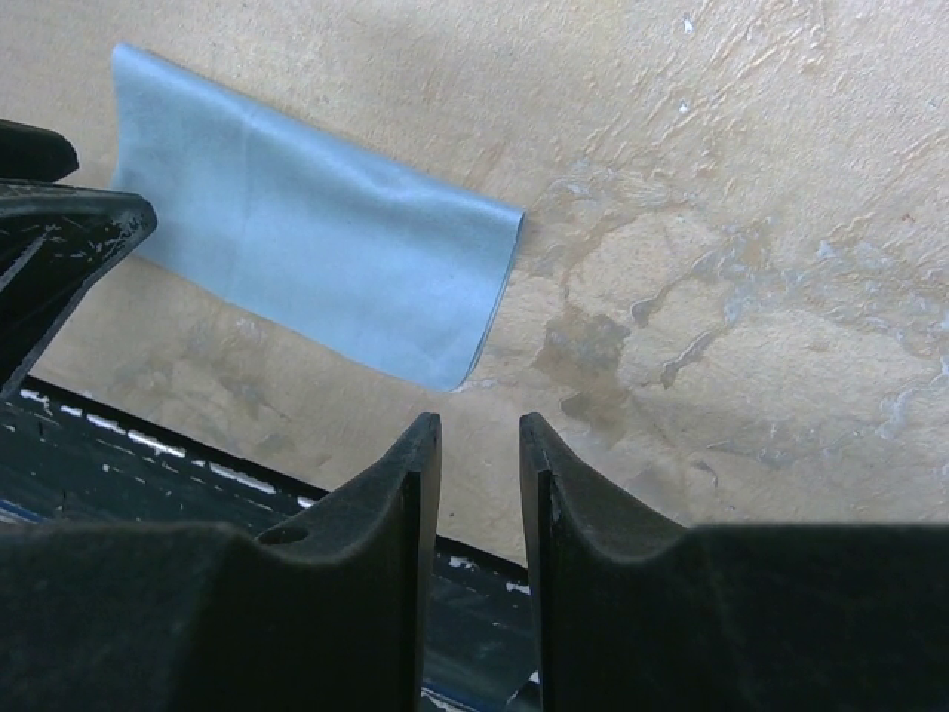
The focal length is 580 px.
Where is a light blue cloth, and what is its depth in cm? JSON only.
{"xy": [380, 260], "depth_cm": 18.6}
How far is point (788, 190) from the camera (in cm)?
15.5
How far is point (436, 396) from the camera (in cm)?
19.8
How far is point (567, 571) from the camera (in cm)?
7.1
